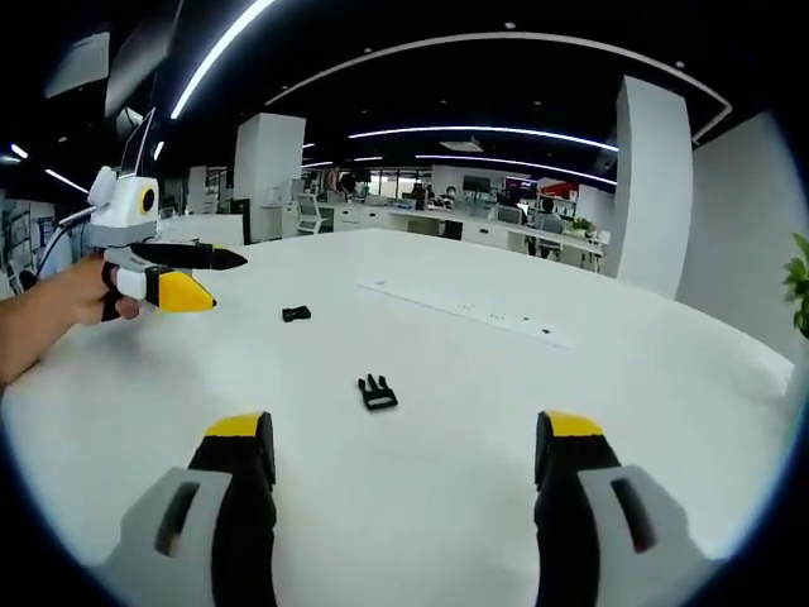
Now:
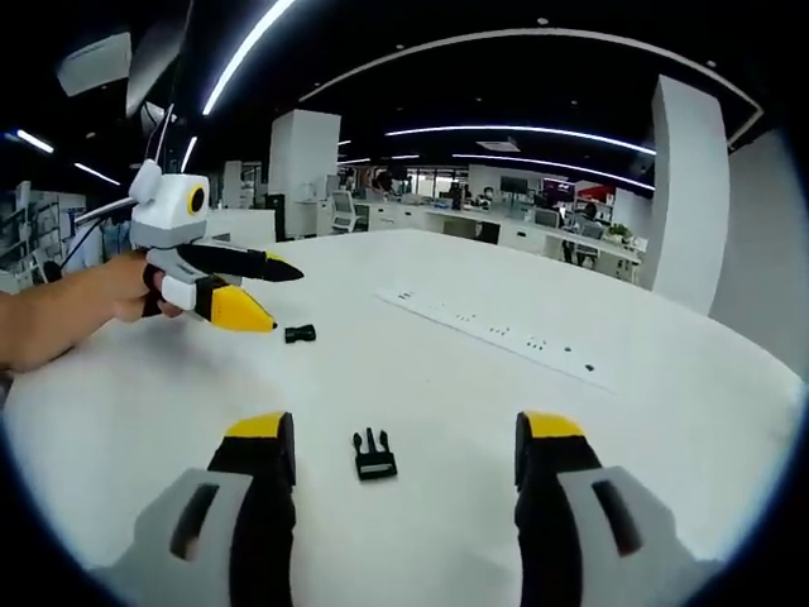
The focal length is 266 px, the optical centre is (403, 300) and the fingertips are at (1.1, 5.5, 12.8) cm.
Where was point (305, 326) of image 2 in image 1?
[299, 309]
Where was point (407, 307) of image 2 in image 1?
[386, 292]
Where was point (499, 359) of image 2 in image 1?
[476, 334]
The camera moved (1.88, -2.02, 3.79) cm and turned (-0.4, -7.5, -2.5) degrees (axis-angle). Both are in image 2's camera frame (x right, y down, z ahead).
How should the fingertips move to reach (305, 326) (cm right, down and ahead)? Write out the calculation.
Match in image 1: (299, 309)
Lens distortion: small
Corrected for the turn = (299, 309) rotated by (0.4, 7.5, 2.5) degrees = (337, 303)
Disparity in x = 337 - 305 = 32 px
Pixels from centre = 337 - 403 = -66 px
Depth = (focal length * move right - pixels from centre * move ahead) / disparity = (266 * 1.88 - (-66) * 3.79) / 32 = (500.08 - (-250.14)) / 32 = 750.22 / 32 = 23.4 cm
Right of the camera ~ -9.1 cm
Down from the camera ~ 2.4 cm
From the fingertips = (right, down, depth) - fingertips = (-9.1, 2.4, 23.4) - (1.1, 5.5, 12.8) = (-10.2, -3.1, 10.6) cm
Is that point where the fingertips would close? no
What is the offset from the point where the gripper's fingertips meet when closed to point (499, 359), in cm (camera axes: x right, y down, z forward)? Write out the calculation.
Match in image 1: (476, 334)
Lens distortion: too large to triangulate
Depth ~ 21.4 cm
Right of the camera ~ 8.3 cm
Down from the camera ~ 5.1 cm
From the fingertips = (right, down, depth) - fingertips = (8.3, 5.1, 21.4) - (1.1, 5.5, 12.8) = (7.2, -0.4, 8.6) cm
Is that point where the fingertips would close? no
